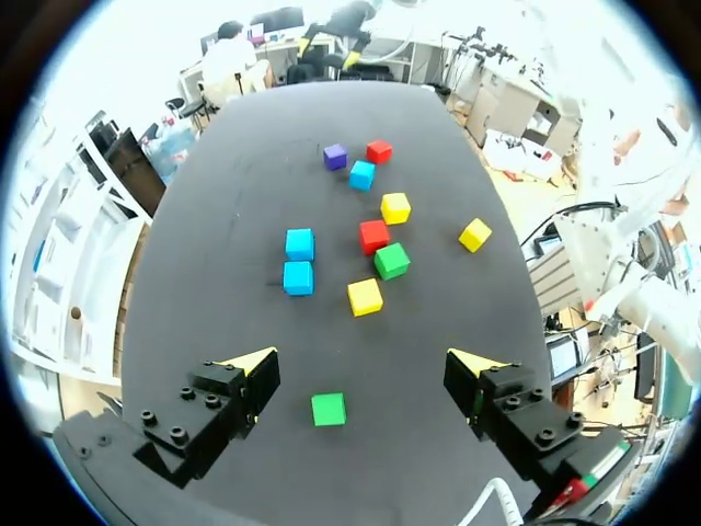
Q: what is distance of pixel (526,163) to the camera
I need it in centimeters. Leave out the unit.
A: 148.5
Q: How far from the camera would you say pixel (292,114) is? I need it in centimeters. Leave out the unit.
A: 45.8
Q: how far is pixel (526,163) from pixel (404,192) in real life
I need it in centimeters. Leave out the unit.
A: 195.8
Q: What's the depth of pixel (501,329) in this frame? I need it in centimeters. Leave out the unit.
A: 26.4
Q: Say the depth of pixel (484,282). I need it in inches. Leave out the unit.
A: 11.5
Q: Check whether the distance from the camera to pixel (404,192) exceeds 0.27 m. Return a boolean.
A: True
